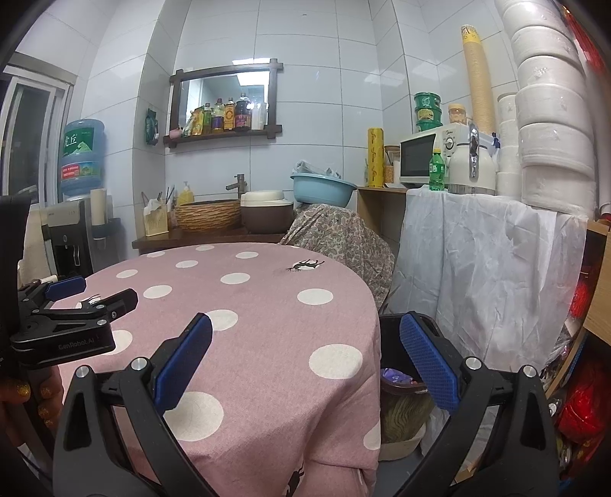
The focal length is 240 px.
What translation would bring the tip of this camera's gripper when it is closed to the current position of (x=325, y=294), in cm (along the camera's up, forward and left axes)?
(-5.9, 33.1, -3.5)

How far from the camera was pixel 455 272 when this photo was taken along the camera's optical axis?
0.56m

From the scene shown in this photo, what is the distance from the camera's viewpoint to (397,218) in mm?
1349

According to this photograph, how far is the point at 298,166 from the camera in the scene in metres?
1.18

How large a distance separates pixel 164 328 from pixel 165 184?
134.2 centimetres

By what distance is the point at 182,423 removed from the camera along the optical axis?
15.9 centimetres

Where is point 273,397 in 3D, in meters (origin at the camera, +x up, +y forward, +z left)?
(-0.161, 0.211, 0.036)

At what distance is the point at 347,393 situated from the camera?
23.5 centimetres

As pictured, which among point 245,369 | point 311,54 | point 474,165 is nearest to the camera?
point 245,369

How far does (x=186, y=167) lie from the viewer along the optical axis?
51.70 inches

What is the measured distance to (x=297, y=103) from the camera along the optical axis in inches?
51.53

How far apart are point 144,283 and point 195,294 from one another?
0.17 metres

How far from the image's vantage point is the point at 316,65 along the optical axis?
1.25 m

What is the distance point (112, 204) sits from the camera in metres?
0.92

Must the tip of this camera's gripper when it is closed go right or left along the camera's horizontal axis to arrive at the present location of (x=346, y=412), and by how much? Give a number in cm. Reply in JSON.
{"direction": "right", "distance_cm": 4.9}

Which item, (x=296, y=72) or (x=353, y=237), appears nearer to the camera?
(x=353, y=237)

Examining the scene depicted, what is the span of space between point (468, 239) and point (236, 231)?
37.57 inches

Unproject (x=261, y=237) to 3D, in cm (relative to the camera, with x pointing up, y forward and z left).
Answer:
(3.7, 101.5, 20.1)

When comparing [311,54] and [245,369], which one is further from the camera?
[311,54]

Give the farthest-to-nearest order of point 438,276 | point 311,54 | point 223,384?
point 311,54 > point 438,276 > point 223,384

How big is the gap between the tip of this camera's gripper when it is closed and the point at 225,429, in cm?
16.2

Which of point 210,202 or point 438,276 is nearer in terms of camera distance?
point 438,276

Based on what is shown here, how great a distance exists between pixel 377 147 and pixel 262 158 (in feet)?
2.28

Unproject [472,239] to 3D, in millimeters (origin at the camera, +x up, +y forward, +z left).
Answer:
(18, 510, -439)

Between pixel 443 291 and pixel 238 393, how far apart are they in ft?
2.06

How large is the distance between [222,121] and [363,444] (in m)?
1.54

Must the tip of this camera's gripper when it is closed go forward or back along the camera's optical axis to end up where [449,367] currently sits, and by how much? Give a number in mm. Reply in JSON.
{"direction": "back", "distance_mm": 63}
